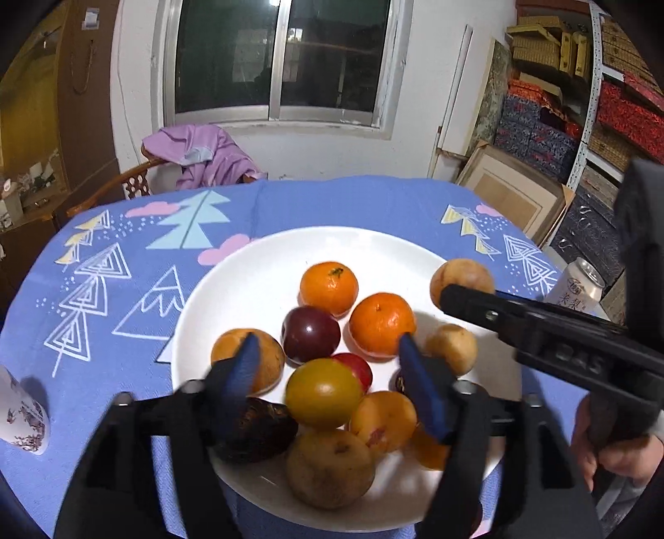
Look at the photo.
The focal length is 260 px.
<question>What is the depth value of the spot at (511,188)?</question>
<answer>0.957 metres</answer>
<question>What is the distance between the camera and the spot at (120,367)?</question>
<answer>0.145 metres</answer>
<question>What depth would a depth sensor at the camera report for the spot at (296,123)?</question>
<answer>1.053 metres</answer>
<question>How far from the spot at (394,397) is the spot at (120,367)?</question>
<answer>0.206 metres</answer>
